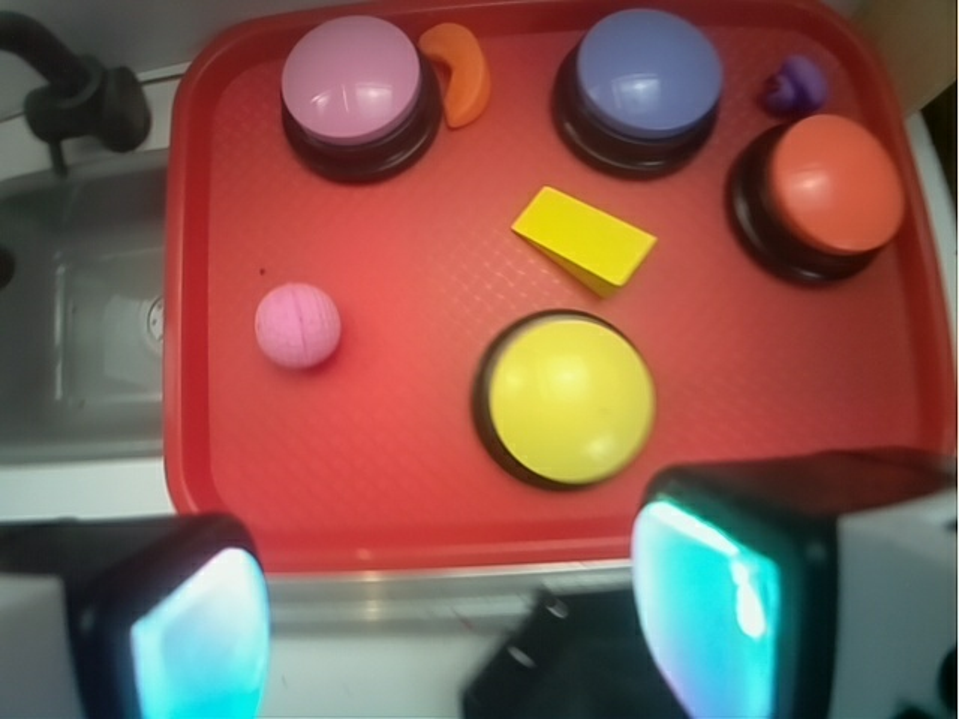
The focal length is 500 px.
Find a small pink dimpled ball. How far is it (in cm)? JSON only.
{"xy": [297, 318], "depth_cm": 25.5}
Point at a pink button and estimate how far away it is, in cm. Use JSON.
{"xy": [351, 74], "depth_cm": 26.3}
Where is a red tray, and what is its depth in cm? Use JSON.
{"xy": [354, 465], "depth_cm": 27.7}
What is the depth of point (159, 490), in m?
0.285
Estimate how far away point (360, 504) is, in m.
0.275
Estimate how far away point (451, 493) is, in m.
0.273
